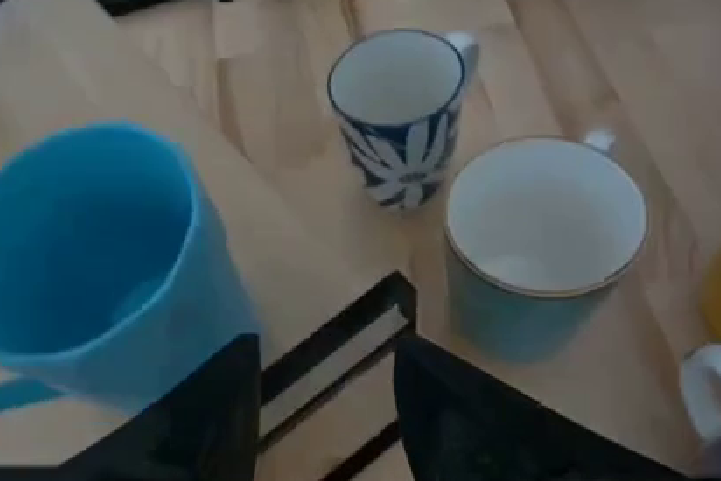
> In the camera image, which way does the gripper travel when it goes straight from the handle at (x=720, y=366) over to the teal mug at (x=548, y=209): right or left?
left
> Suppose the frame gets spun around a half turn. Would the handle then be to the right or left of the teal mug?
left
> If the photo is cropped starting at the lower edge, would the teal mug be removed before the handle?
no
